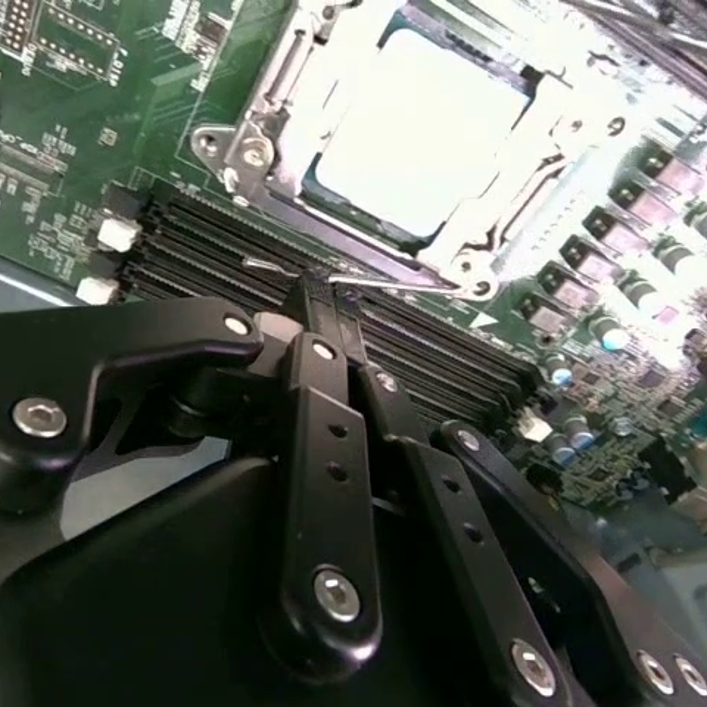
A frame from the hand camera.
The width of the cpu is 0.042 m.
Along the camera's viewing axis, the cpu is 0.149 m out.
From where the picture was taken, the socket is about 0.155 m away.
